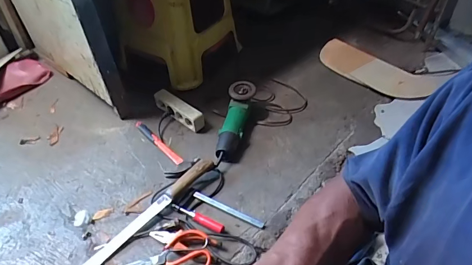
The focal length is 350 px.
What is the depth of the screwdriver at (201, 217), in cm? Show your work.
Opposite edges: (171, 204), (224, 231)
Actual size parallel to the image plane: about 13.9 cm
Size in the image = sqrt((224 - 171)^2 + (231 - 204)^2) = 59 px
Distance from the camera = focal length * actual size / size in the image = 350 * 13.9 / 59 = 82.5 cm
